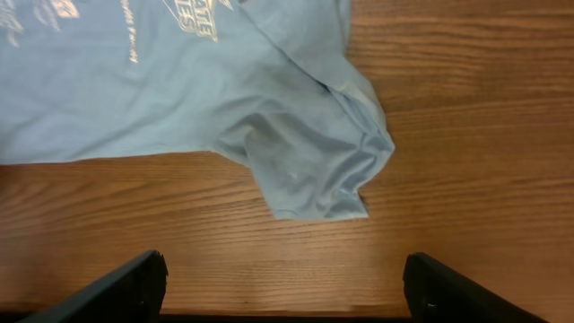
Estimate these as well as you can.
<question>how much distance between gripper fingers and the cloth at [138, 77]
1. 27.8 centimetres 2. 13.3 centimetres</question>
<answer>1. 27.8 centimetres</answer>
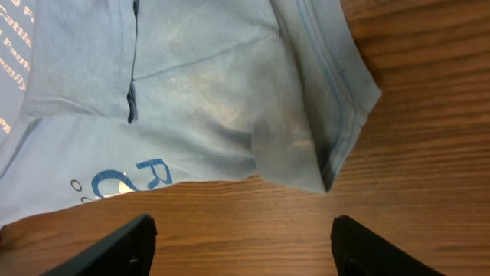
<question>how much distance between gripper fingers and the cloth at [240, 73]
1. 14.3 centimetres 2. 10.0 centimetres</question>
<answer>2. 10.0 centimetres</answer>
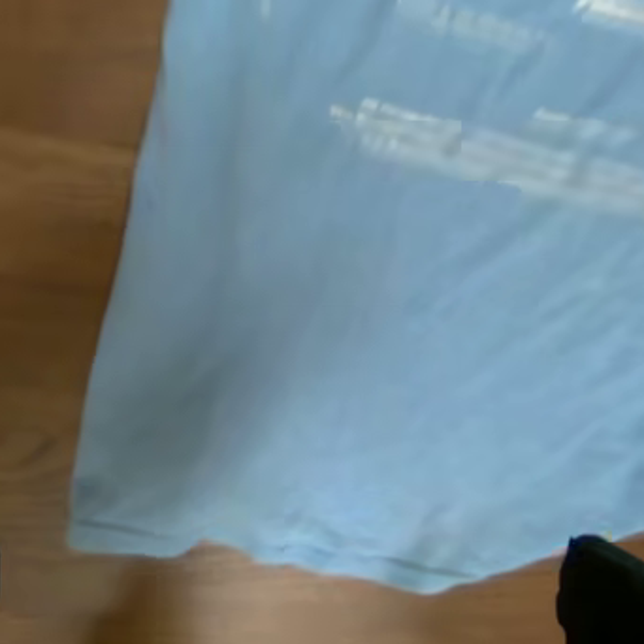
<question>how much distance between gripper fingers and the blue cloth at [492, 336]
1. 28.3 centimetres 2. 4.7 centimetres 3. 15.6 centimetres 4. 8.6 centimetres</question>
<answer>1. 28.3 centimetres</answer>
